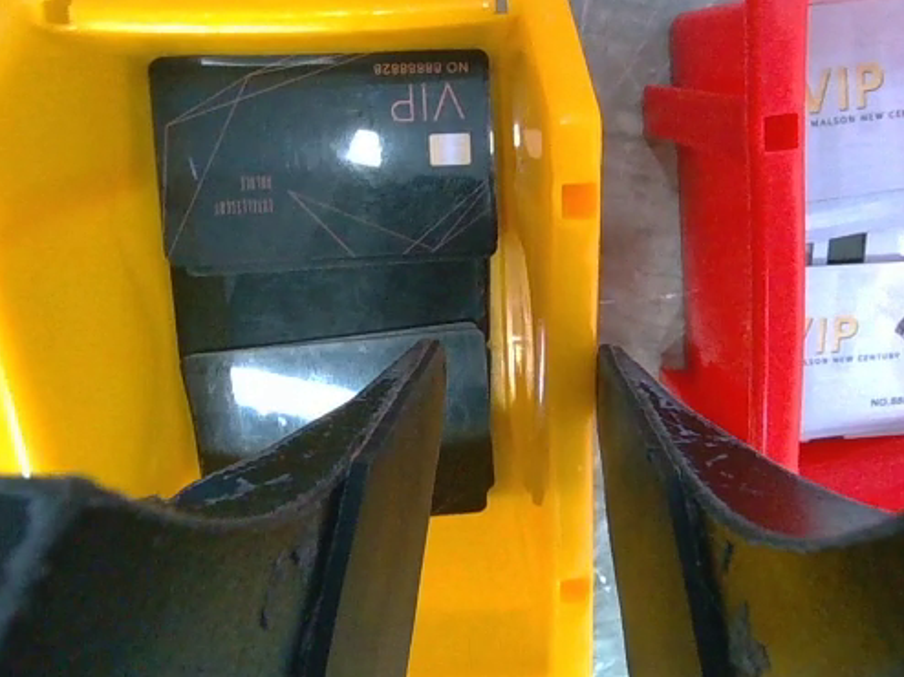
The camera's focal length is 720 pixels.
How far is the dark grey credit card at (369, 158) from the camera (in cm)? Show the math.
Actual size ≈ 8.6 cm
Edge pixels: (158, 167), (491, 153)
Apparent size = √((491 − 158)² + (167 − 153)²) = 333 px
Depth = focal length × actual size / apparent size = 720 × 8.6 / 333 = 18.6 cm
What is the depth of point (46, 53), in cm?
14.5
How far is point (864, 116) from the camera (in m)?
0.20
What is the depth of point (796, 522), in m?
0.07
